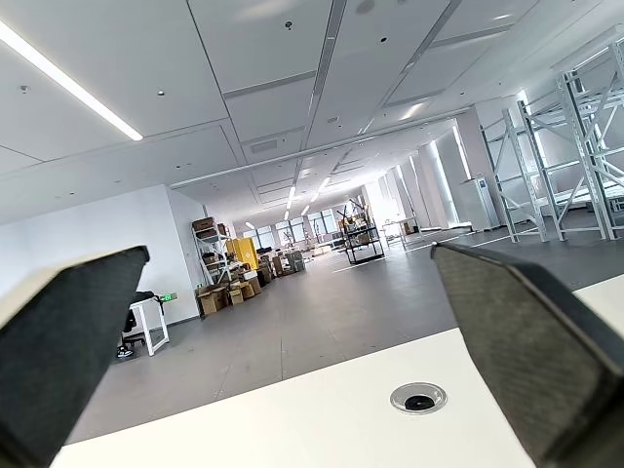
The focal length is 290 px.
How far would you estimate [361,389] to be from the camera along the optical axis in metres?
0.423

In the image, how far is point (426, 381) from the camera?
1.300ft

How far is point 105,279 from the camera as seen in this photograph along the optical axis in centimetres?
7.3

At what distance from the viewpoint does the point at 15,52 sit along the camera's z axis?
5.709ft

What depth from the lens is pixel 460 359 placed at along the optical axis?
433 mm

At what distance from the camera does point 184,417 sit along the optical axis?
1.632 ft

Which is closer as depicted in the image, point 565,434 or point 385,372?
point 565,434

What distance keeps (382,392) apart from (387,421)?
0.066 metres

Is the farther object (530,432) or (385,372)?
(385,372)

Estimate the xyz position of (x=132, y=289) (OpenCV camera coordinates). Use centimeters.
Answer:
(-5.2, 1.2, 8.6)

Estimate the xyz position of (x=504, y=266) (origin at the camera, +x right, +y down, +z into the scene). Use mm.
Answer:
(40, 4, 61)

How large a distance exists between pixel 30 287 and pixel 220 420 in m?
0.480

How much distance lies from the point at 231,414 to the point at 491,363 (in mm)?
485

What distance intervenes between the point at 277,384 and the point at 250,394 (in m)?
0.049

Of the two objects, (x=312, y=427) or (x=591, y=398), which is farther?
(x=312, y=427)

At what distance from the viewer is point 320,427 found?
36.1cm

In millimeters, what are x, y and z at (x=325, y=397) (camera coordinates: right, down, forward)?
(22, 218, 429)

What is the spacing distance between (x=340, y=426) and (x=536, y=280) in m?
0.361

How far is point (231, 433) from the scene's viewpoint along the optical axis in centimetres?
40.7

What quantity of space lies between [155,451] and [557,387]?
20.44 inches

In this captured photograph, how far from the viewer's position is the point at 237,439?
389 mm
